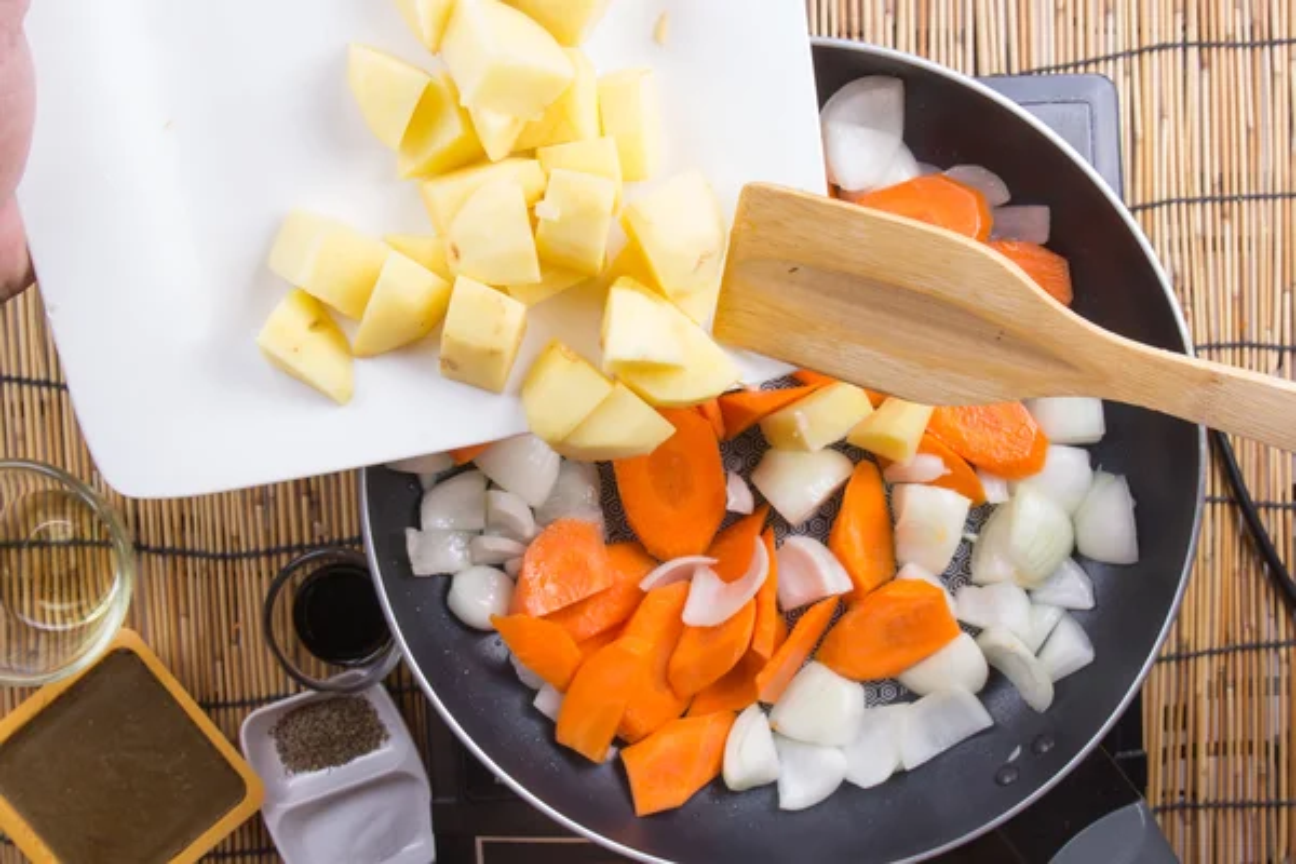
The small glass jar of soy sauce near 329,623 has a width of five centimetres.
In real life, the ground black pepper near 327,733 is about four centimetres long.
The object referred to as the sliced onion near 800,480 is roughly three centimetres long.
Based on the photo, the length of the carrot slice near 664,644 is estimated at five centimetres.
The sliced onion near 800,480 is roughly two centimetres across.
